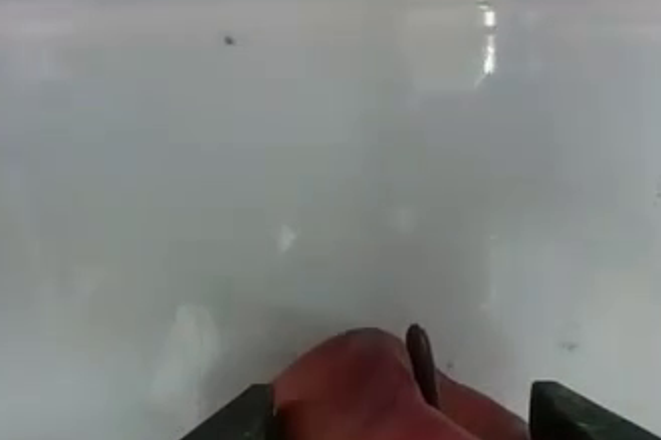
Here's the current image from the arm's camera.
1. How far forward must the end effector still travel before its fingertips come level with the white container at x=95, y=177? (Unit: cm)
1.8cm
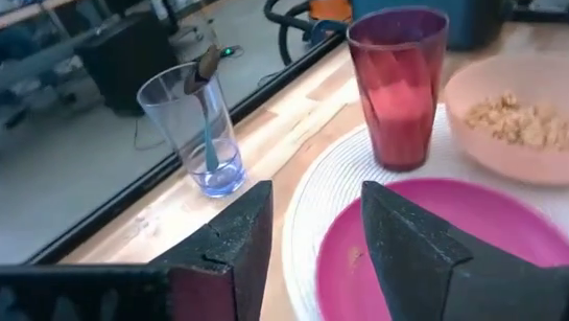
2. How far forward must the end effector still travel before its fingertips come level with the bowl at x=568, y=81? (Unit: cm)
27.1cm
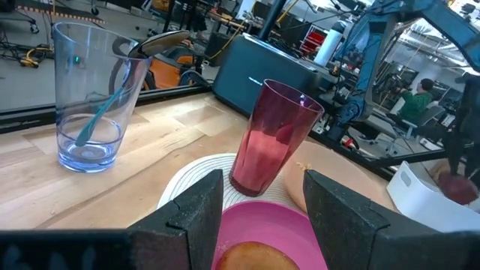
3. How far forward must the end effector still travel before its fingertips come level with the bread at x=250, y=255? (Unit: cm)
9.9cm
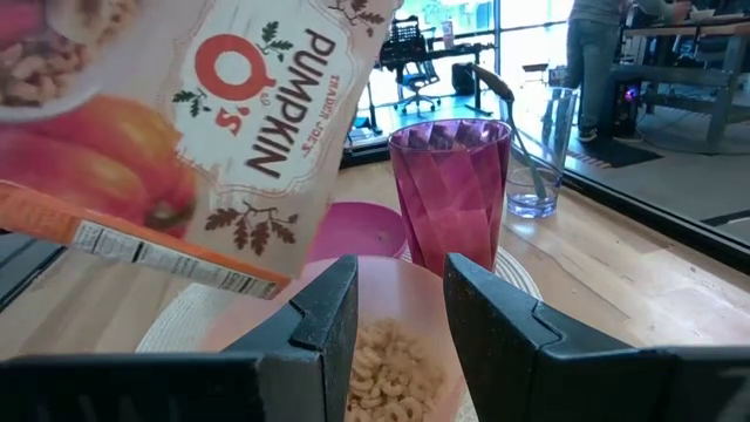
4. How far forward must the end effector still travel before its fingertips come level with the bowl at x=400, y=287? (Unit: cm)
15.4cm
